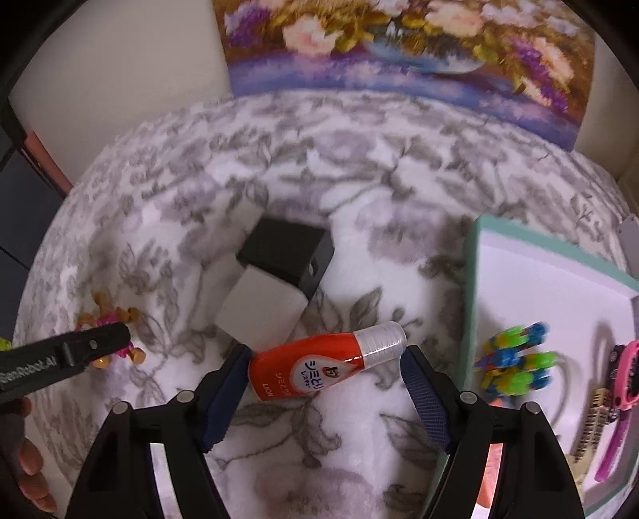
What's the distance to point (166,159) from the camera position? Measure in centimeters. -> 26.7 cm or so.
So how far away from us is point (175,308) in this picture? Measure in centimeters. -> Approximately 16.7 cm.
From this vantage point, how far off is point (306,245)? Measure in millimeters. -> It's about 141 mm away.
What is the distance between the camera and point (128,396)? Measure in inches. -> The depth is 5.5 in.
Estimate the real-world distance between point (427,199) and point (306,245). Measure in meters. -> It comes to 0.110 m.
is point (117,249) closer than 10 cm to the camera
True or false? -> false
